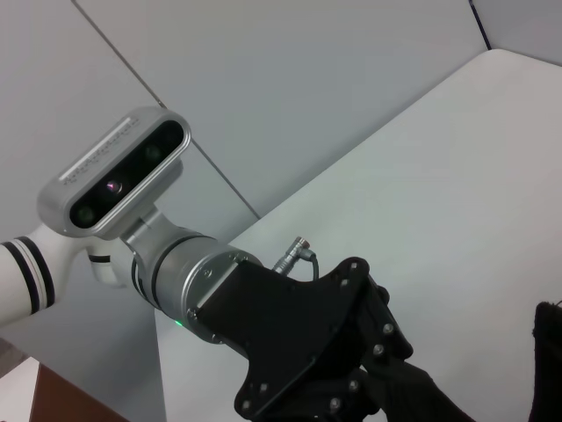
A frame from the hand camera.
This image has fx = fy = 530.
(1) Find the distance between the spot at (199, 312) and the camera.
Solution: 21.7 cm
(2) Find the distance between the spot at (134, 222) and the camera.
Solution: 23.1 cm
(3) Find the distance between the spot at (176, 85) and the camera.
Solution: 50.9 cm
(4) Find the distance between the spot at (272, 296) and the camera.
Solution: 19.7 cm
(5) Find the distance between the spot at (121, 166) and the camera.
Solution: 19.9 cm
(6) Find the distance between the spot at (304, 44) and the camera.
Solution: 53.9 cm
